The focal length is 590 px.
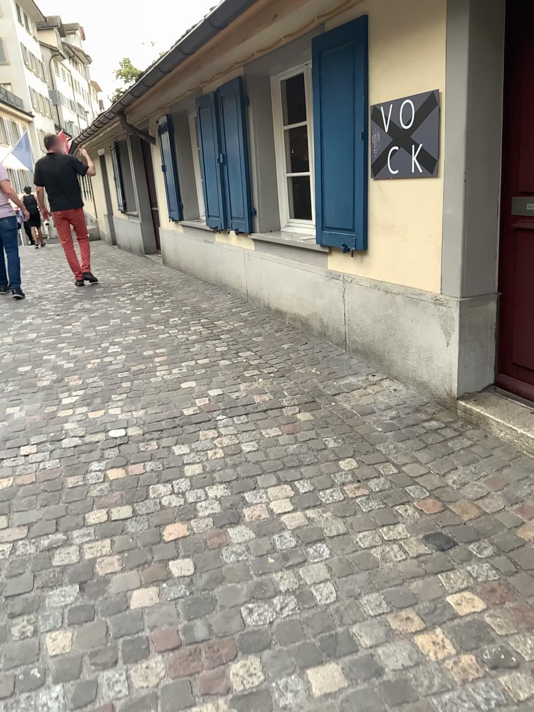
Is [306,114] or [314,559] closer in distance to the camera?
[314,559]

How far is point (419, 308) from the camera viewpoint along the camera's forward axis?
3.14 metres

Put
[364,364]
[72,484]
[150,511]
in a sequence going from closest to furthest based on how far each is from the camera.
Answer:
[150,511] → [72,484] → [364,364]

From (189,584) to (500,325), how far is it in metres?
1.94

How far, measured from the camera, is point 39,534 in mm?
2270

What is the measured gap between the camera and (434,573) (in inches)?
77.6

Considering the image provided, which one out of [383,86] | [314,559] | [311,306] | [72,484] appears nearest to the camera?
[314,559]

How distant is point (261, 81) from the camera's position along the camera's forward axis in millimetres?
4633

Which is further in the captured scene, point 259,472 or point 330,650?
point 259,472

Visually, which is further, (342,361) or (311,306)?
(311,306)

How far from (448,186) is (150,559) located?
81.1 inches

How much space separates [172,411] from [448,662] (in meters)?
1.98

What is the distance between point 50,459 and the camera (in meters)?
2.83

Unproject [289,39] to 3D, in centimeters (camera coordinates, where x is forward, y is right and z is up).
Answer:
(394, 14, 209)

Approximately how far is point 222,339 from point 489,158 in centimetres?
235

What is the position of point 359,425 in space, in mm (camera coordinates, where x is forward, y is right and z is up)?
(2967, 453, -358)

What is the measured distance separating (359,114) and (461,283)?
1216 millimetres

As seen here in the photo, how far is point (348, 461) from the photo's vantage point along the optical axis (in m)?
2.66

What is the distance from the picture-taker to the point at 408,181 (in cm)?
304

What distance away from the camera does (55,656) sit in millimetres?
1726

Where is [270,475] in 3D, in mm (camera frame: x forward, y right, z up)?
(2594, 7, -532)

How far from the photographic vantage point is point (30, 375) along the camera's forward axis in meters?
4.02

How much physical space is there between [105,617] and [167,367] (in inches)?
87.9
